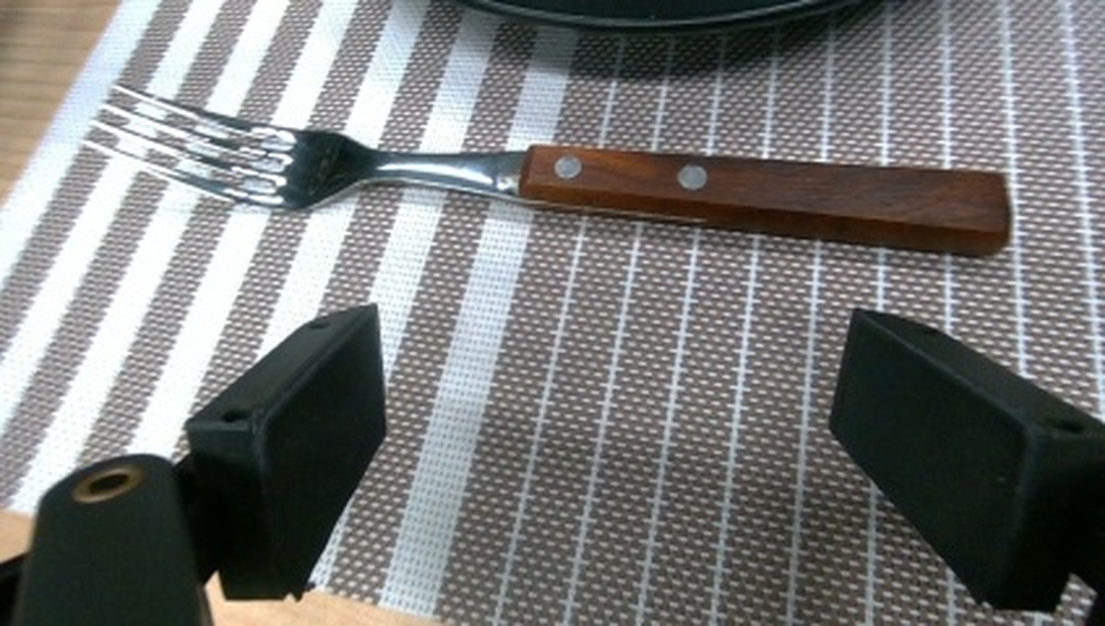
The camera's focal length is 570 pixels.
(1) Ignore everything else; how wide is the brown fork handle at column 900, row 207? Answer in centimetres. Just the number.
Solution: 1.5
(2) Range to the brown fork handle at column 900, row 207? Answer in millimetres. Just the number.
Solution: 111
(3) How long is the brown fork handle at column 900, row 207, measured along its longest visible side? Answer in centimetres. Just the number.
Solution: 9.6
